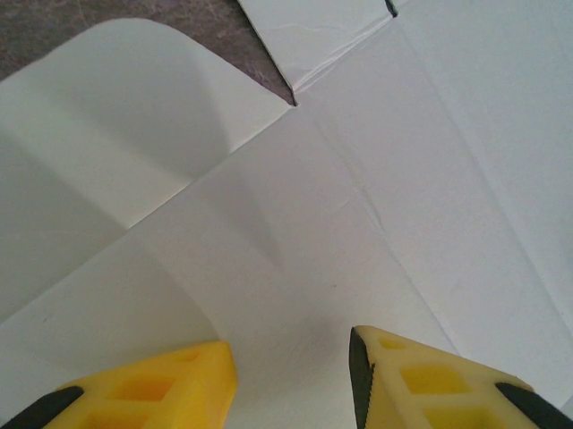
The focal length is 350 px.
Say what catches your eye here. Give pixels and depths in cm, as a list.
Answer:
- paper box (358, 179): 10.0 cm

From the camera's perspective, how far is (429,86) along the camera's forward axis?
10.3 cm

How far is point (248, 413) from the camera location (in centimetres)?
9.8

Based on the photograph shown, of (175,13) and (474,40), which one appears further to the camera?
(474,40)

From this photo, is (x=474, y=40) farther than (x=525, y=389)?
Yes

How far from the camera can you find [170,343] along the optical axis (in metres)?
0.090

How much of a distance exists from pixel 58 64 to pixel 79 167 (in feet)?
0.076

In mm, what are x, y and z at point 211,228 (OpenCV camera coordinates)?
(-18, 3, 90)

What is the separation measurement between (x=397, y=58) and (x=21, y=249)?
0.354ft

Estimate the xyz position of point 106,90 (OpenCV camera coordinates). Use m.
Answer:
(-0.041, -0.029, 0.081)

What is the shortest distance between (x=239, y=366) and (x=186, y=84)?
0.246ft

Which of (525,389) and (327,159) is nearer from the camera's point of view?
(525,389)

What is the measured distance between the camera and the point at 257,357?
0.318ft

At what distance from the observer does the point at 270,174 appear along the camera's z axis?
93 millimetres

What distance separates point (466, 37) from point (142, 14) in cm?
9.1

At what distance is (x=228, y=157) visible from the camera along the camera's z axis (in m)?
0.090

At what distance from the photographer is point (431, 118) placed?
0.104 m

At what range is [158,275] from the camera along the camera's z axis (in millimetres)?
88
